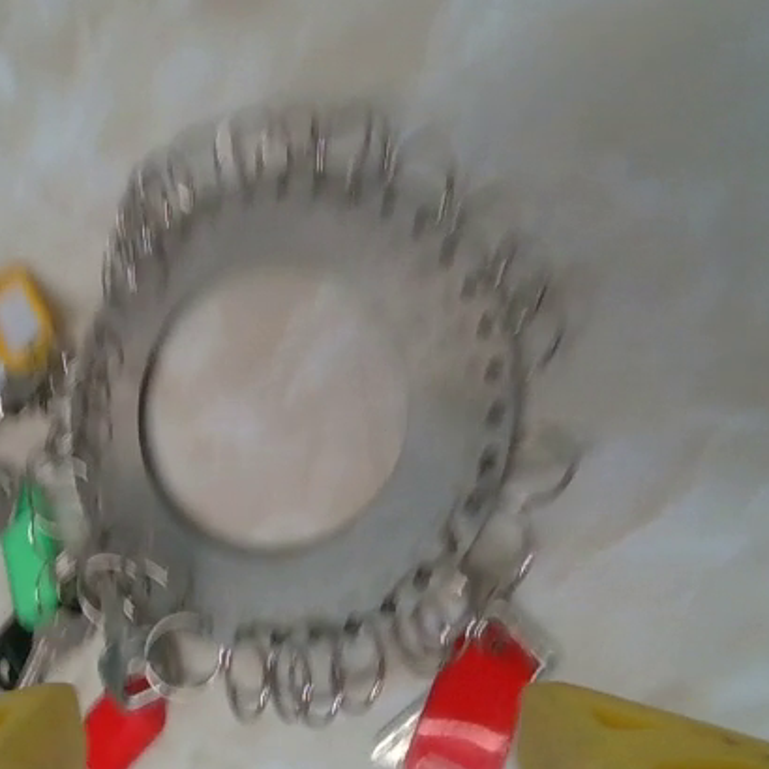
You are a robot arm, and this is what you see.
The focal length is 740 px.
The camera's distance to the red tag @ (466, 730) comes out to seven inches.
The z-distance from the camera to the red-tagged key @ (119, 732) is nine inches.
